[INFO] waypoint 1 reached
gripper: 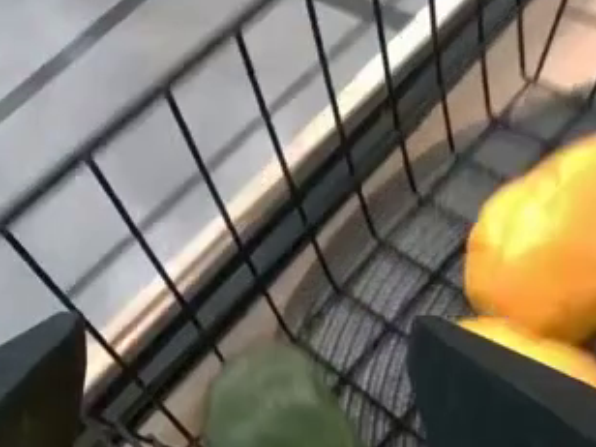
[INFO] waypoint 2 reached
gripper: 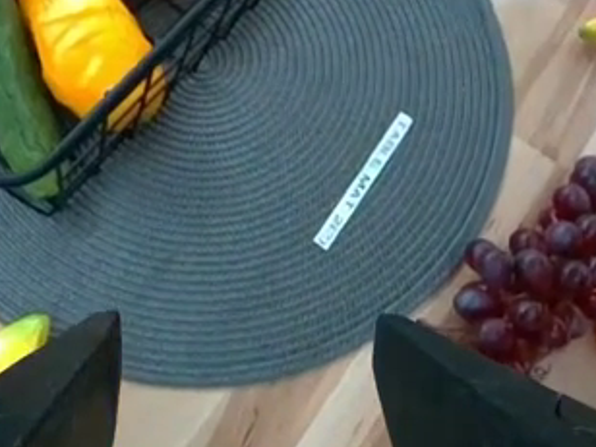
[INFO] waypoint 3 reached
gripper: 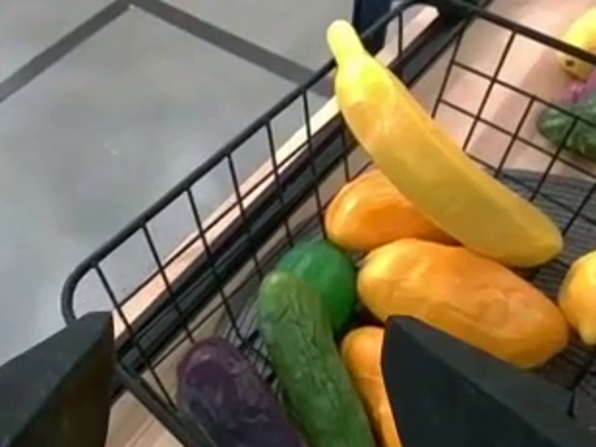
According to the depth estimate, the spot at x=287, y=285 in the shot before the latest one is 1.1 feet from the camera.
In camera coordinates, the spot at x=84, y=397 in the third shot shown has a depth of 0.3 feet.
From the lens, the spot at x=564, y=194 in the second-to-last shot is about 1.1 feet away.
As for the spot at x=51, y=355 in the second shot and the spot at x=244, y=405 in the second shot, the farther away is the spot at x=244, y=405 in the second shot.
